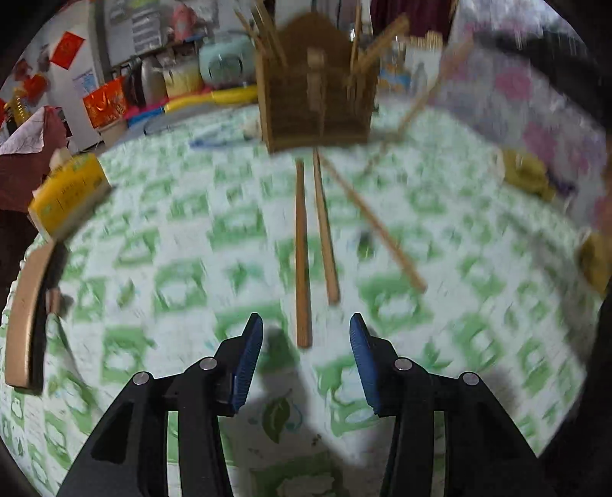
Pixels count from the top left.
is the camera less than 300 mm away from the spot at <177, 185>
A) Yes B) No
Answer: A
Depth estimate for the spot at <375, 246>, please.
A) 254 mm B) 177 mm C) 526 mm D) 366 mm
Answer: B
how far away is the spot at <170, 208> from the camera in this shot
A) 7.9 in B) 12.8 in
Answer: A
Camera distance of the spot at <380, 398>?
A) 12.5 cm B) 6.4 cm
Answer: B
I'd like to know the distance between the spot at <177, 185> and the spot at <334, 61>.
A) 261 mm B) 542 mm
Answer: A
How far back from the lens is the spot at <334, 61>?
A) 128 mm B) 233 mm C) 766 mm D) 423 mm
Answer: B
